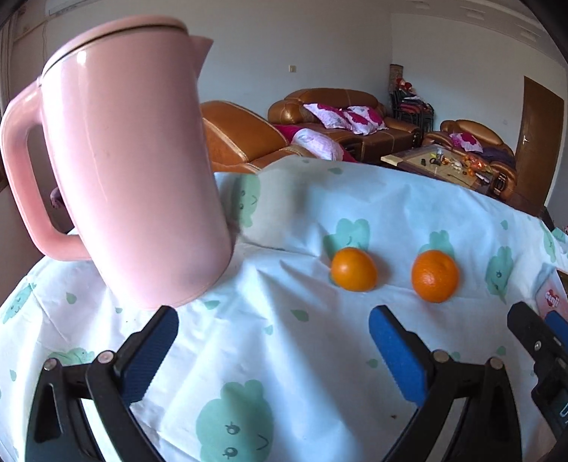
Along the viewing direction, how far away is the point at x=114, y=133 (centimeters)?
9.7 cm
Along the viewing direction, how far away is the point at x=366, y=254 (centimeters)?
18.1 cm
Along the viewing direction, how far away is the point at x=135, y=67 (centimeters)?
8.6 cm
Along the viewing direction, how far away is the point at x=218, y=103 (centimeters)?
104.5 cm
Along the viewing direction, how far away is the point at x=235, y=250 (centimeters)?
22.3 cm
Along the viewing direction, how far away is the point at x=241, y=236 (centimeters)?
23.8 cm
